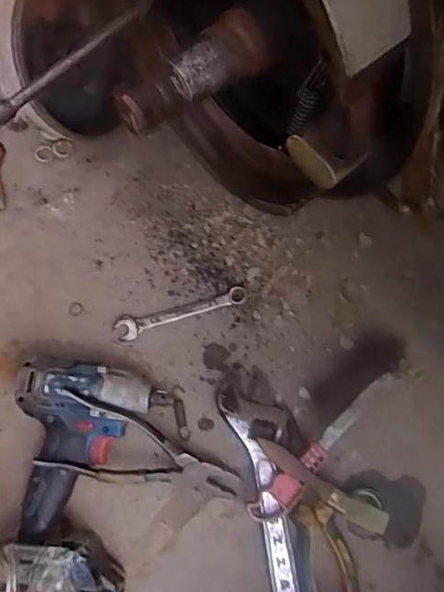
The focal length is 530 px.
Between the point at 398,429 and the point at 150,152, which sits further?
the point at 150,152

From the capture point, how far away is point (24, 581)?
45.4 cm

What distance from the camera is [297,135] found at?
8.48 inches

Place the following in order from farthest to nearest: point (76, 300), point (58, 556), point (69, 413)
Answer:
point (76, 300) > point (69, 413) > point (58, 556)

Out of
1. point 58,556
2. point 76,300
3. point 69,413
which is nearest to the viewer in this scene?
point 58,556

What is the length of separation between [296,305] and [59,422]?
273mm

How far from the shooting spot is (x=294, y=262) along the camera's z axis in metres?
0.592

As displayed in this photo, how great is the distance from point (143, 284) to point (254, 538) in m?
0.287

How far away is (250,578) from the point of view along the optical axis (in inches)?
20.20

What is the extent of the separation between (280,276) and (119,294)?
7.03 inches

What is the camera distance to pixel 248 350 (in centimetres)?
57.0

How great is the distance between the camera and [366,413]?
54.3cm

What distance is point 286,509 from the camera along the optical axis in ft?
1.678

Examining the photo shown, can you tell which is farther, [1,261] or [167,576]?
[1,261]

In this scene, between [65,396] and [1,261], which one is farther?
[1,261]

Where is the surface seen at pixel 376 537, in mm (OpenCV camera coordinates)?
(154, 240, 527)

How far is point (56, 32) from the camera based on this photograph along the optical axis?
1.771 feet

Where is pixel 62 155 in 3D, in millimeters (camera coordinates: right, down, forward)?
(-187, -164, 625)

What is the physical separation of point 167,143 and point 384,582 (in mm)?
522

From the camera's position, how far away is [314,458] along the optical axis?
52.8 cm

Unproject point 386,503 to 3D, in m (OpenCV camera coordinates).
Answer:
(0.167, 0.210, 0.536)

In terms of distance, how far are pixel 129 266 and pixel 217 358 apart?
5.62 inches

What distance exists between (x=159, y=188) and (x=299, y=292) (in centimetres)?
20.0
